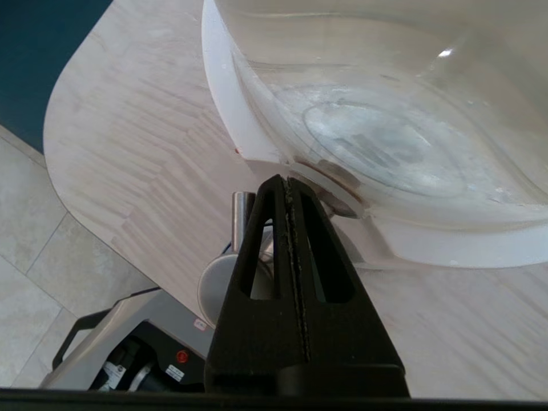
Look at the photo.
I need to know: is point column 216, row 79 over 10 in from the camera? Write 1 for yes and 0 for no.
0
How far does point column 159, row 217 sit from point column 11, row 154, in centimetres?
They're about 130.9 cm apart.
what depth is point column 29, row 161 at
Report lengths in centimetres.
Depth: 131.3 cm.
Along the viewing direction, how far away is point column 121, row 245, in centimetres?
Point column 121, row 245 sits about 38.9 cm away.
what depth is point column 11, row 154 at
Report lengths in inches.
Close to 52.4 in.
